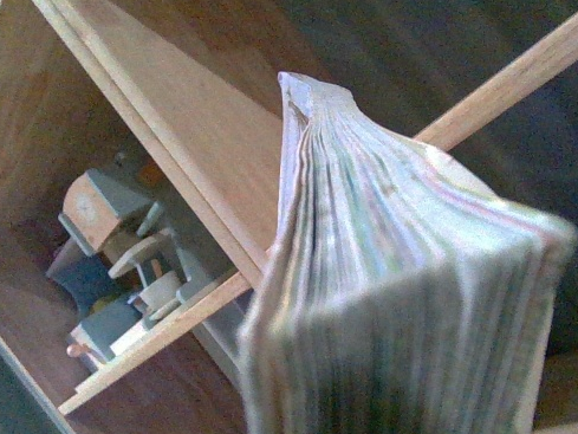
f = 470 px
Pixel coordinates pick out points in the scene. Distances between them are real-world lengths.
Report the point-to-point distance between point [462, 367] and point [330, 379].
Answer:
0.8 inches
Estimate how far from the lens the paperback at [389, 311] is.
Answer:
2.5 inches
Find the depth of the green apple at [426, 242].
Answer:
not in view
